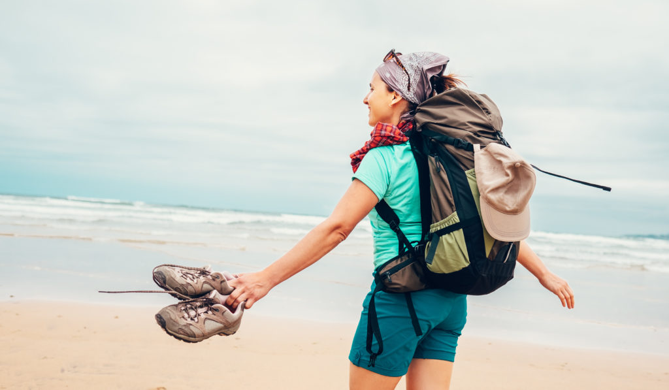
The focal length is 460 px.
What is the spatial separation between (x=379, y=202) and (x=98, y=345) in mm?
4010

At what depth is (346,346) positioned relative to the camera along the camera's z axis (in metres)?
5.14

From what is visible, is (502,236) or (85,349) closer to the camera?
(502,236)

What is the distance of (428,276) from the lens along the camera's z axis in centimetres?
161

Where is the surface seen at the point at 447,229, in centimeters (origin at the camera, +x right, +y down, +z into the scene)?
(37, 11, 152)

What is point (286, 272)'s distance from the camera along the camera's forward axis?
4.96 ft

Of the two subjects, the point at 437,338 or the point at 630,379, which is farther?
the point at 630,379

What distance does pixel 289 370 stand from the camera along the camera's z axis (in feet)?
14.4

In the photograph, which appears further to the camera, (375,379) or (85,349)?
(85,349)

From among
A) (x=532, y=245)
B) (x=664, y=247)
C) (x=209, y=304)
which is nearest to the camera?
(x=209, y=304)

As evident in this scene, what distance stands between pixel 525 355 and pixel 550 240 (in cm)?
2924

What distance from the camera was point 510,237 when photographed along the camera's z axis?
150 cm

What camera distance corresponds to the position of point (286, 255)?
1.51 meters

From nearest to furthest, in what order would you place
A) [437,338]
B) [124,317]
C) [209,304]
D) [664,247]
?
[209,304] < [437,338] < [124,317] < [664,247]

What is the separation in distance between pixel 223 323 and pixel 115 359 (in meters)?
3.36

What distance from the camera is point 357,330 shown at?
180 cm

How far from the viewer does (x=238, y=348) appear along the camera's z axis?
4.80 meters

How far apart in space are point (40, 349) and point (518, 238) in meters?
4.47

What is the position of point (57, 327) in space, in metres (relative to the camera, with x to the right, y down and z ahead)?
(-2.93, 1.40, 4.84)

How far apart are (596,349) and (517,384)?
6.68 ft

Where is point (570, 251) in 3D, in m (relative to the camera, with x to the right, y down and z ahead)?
(11.43, 2.75, 22.19)

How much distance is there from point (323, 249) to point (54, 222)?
60.9ft

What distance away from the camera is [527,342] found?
5863mm
